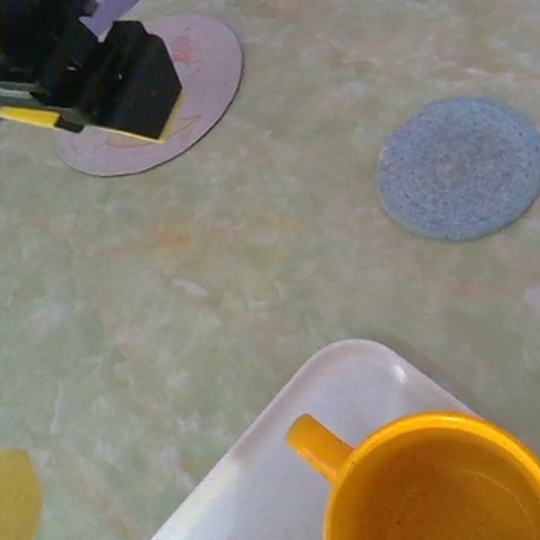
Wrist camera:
Q: To close the sideways distance to the yellow cup, should the arm shift left or right as seen by the wrist camera?
A: right
Q: After turning this image 90 degrees to the left, is the blue-grey coaster at (462, 166) in the top or bottom half?
A: top
